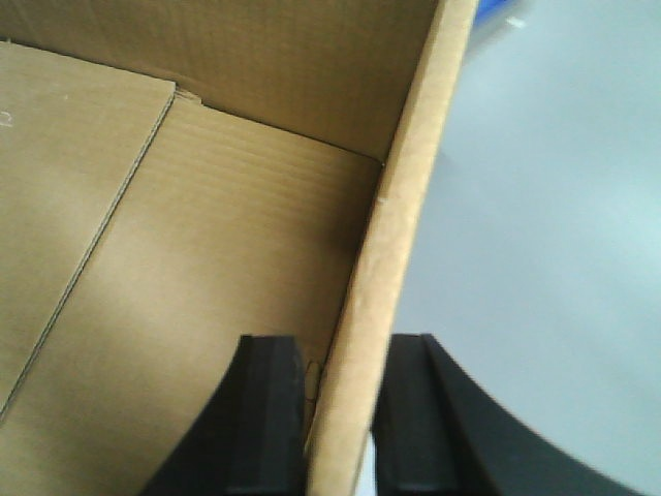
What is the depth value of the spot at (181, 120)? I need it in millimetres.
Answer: 332
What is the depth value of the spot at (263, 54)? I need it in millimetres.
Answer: 274
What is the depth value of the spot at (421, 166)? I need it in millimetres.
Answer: 100
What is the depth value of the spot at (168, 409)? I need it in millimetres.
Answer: 269
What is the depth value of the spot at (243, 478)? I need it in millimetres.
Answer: 69
